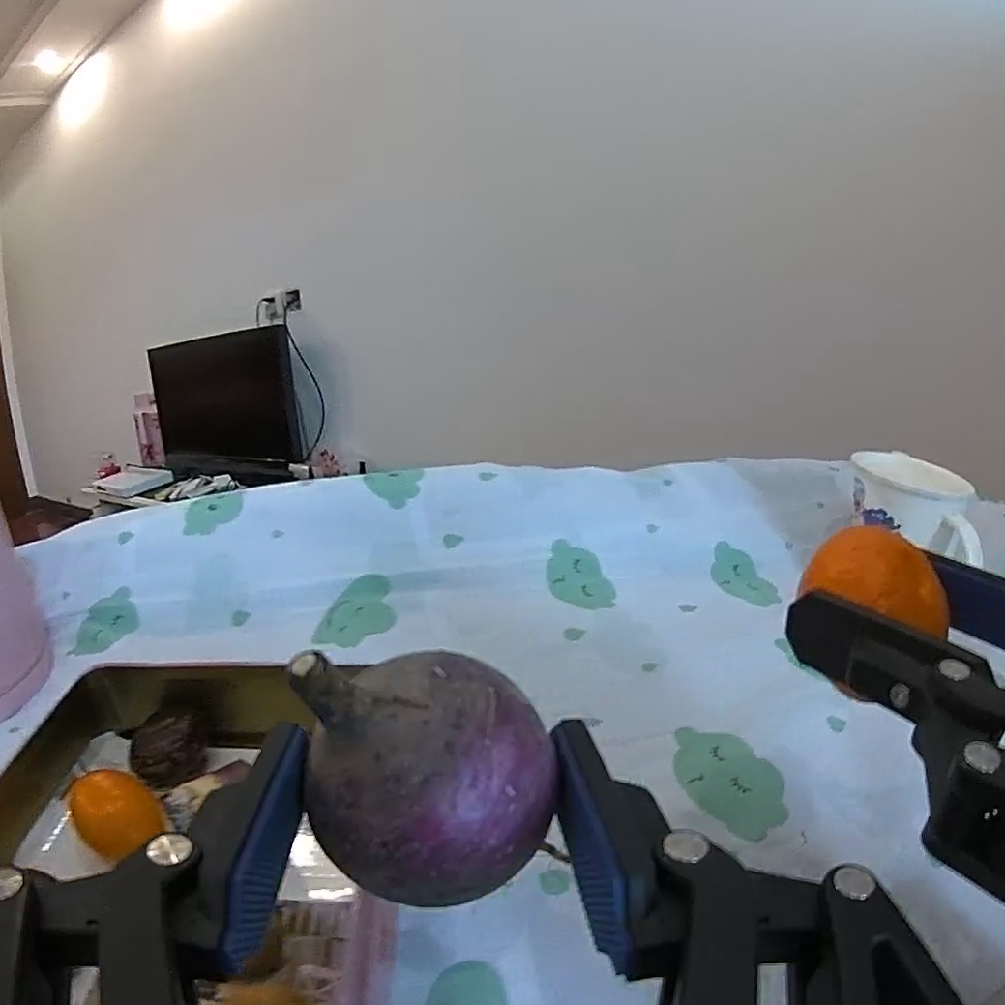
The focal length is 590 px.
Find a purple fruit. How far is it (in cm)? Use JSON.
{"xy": [431, 771], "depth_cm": 9.1}
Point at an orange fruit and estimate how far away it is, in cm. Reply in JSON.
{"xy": [119, 815], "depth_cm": 18.0}
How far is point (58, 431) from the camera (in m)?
2.954
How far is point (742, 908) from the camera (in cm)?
6.1
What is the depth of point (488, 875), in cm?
9.2
